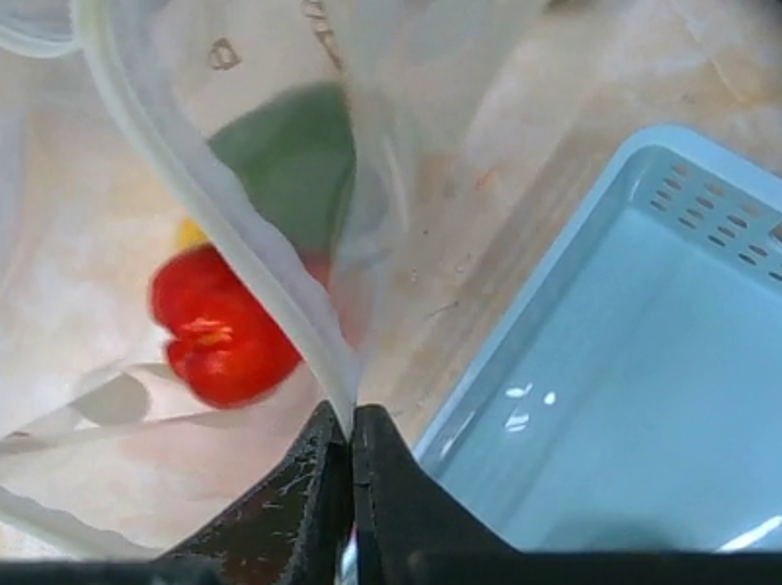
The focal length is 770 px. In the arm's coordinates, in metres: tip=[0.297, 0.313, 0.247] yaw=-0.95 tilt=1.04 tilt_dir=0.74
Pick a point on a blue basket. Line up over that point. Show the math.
Blue basket: pixel (726, 367)
Going straight down, the gripper lands at: (433, 416)
Offset right in the image ≈ 0.127 m
Offset up in the image ≈ 0.023 m
Image right, in the arm's axes = (cos(yaw), sin(yaw)) = (cos(-0.95), sin(-0.95)) = (0.582, -0.813)
Image up, in the arm's axes = (-sin(yaw), cos(yaw)) = (0.813, 0.582)
Move = offset right × image right + offset up × image up = 0.127 × (0.582, -0.813) + 0.023 × (0.813, 0.582) = (0.093, -0.090) m
Goal = tip + move = (0.297, 0.313) + (0.093, -0.090) = (0.390, 0.223) m
Distance to move = √(0.093² + (-0.090)²) = 0.129 m
Already lined up (within 0.02 m)? 0.129 ≥ 0.02, so no
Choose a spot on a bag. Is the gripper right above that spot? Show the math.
Bag: pixel (32, 381)
Going straight down, the gripper lands at: (433, 416)
Offset right in the image ≈ -0.233 m
Offset up in the image ≈ 0.020 m
Image right, in the arm's axes = (cos(yaw), sin(yaw)) = (cos(-0.95), sin(-0.95)) = (0.582, -0.813)
Image up, in the arm's axes = (-sin(yaw), cos(yaw)) = (0.813, 0.582)
Move = offset right × image right + offset up × image up = -0.233 × (0.582, -0.813) + 0.020 × (0.813, 0.582) = (-0.119, 0.201) m
Goal = tip + move = (0.297, 0.313) + (-0.119, 0.201) = (0.178, 0.514) m
Distance to move = √((-0.119)² + 0.201²) = 0.234 m
Lined up (within 0.02 m)? 0.234 ≥ 0.02, so no
